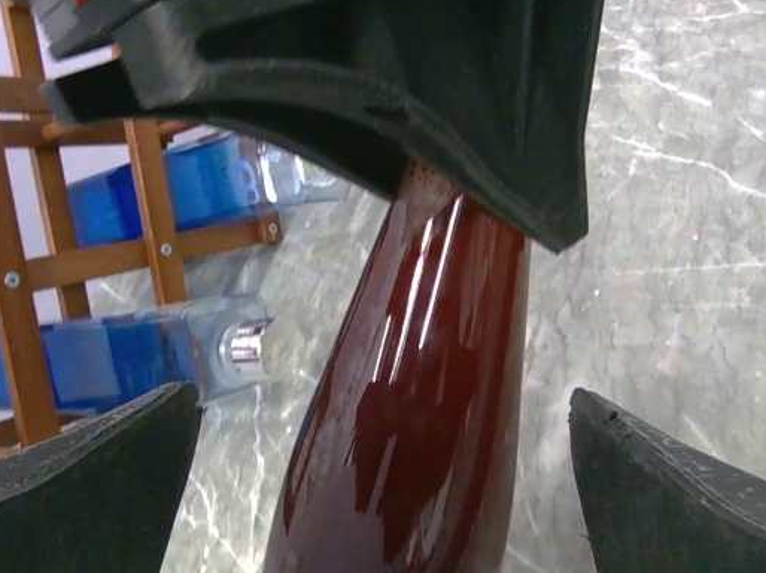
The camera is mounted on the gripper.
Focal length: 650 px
Measured at the fingertips, my distance to the reddish-amber wine bottle is 0.039 m.
The horizontal offset in the image from the tool tip to the rack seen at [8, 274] is 0.214 m to the left.
Looking down the gripper's axis, the fingertips are behind the rack by 0.159 m.
